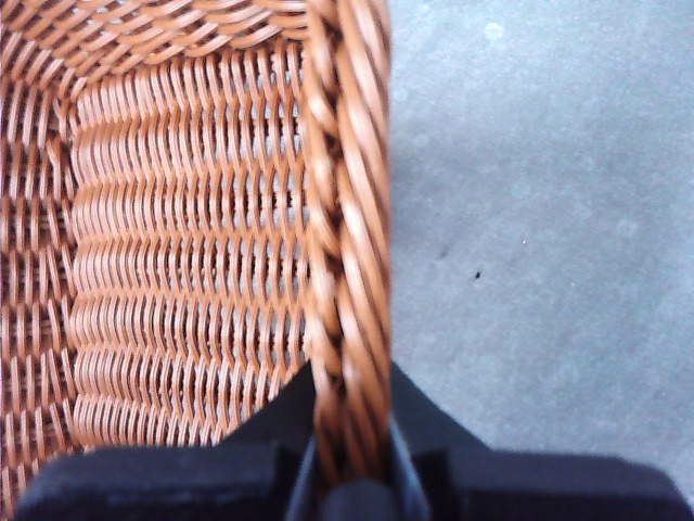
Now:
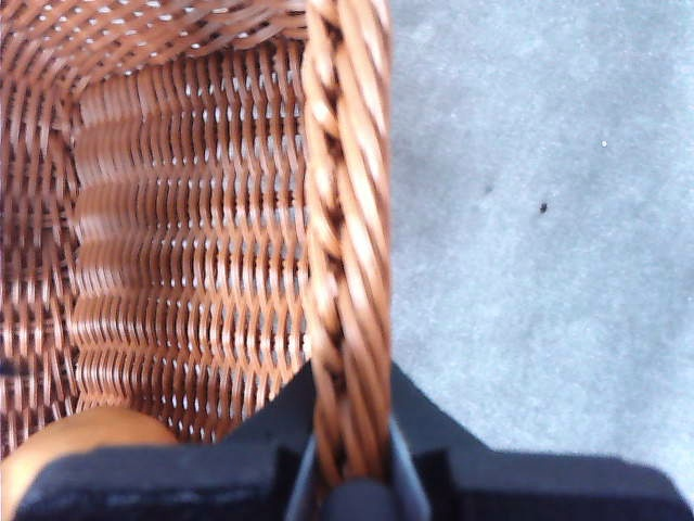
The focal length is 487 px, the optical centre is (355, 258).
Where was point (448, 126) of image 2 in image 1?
[425, 205]
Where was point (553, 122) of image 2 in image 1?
[495, 219]
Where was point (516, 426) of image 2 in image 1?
hidden
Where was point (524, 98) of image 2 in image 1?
[479, 199]
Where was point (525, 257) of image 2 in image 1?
[460, 306]
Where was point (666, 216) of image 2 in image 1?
[555, 296]
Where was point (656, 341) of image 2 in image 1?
[536, 378]
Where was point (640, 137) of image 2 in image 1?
[547, 242]
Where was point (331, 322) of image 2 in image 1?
moved
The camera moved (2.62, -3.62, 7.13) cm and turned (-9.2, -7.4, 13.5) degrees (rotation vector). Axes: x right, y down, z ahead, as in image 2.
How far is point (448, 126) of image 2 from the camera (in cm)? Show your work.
Match in image 1: (425, 205)
Lens distortion: small
Without the rotation = (425, 205) rotated by (9.2, 7.4, -13.5) degrees = (469, 98)
Parallax in y = 98 − 126 = -28 px
Pixels from centre = 98 − 258 = -160 px
Depth = (focal length × move down − pixels from centre × move ahead) ÷ parallax = (487 × (-3.62) − (-160) × 7.13) ÷ (-28) = (-1762.94 − (-1140.8)) ÷ (-28) = -622.14 ÷ (-28) = 22.2 cm
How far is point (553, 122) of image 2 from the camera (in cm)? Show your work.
Match in image 1: (495, 219)
Lens distortion: small
Without the rotation = (495, 219) rotated by (9.2, 7.4, -13.5) degrees = (548, 93)
Parallax in y = 93 − 122 = -29 px
Pixels from centre = 93 − 258 = -165 px
Depth = (focal length × move down − pixels from centre × move ahead) ÷ parallax = (487 × (-3.62) − (-165) × 7.13) ÷ (-29) = (-1762.94 − (-1176.45)) ÷ (-29) = -586.49 ÷ (-29) = 20.2 cm
